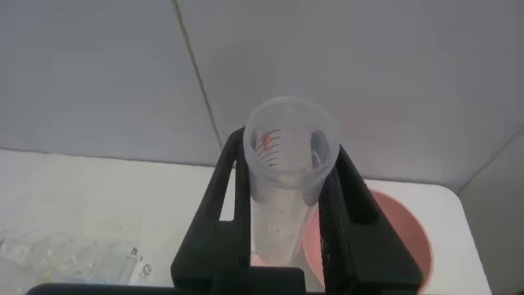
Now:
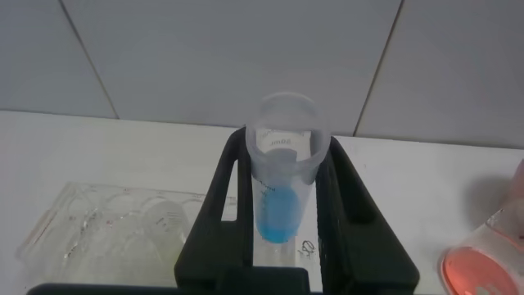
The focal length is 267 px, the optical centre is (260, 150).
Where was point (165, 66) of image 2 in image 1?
[56, 122]
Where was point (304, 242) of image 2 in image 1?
[145, 267]
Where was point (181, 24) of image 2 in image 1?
[49, 95]
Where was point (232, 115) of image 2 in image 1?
[123, 152]
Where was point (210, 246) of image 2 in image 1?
on the gripper
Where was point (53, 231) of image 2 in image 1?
out of view
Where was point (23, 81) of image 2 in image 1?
out of view
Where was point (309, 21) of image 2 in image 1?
[136, 92]
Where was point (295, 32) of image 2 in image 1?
[131, 99]
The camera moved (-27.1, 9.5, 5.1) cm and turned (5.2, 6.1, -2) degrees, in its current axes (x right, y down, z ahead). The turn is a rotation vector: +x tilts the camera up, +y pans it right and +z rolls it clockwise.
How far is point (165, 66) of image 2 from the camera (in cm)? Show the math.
Same point in image 1: (56, 122)
Lens distortion: small
Without the rotation = (56, 122) rotated by (-5.2, -6.1, 2) degrees = (9, 137)
Parallax in x = 9 − 165 = -156 px
Pixels from centre = 9 − 260 = -251 px
Depth = (focal length × move right − pixels from centre × move ahead) ÷ parallax = (267 × (-27.1) − (-251) × 5.1) ÷ (-156) = (-7235.7 − (-1280.1)) ÷ (-156) = -5955.6 ÷ (-156) = 38.2 cm
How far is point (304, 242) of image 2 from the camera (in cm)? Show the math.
Same point in image 1: (145, 267)
Lens distortion: small
Without the rotation = (145, 267) rotated by (-5.2, -6.1, 2) degrees = (98, 300)
Parallax in x = 98 − 304 = -206 px
Pixels from centre = 98 − 260 = -162 px
Depth = (focal length × move right − pixels from centre × move ahead) ÷ parallax = (267 × (-27.1) − (-162) × 5.1) ÷ (-206) = (-7235.7 − (-826.2)) ÷ (-206) = -6409.5 ÷ (-206) = 31.1 cm
